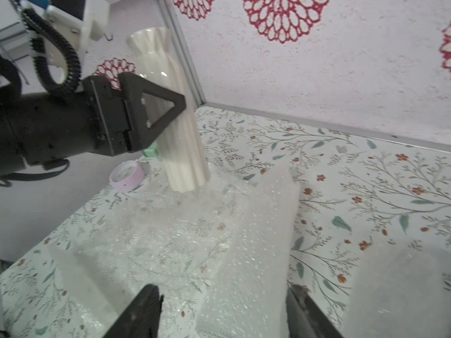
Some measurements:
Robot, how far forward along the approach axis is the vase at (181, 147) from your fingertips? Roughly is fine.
0.20 meters

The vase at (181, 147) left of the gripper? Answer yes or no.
yes

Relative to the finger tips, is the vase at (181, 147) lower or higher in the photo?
higher

